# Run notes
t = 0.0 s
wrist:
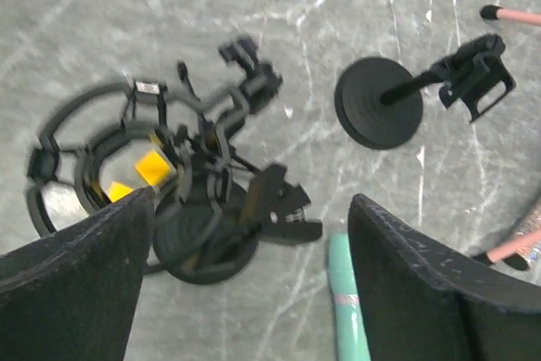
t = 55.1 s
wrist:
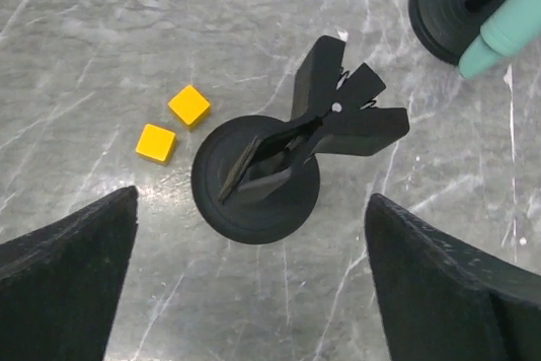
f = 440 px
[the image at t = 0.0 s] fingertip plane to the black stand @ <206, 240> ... 2.0 centimeters.
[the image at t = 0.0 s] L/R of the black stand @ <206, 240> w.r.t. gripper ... Left.
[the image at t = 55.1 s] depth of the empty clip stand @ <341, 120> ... 16.5 centimeters.
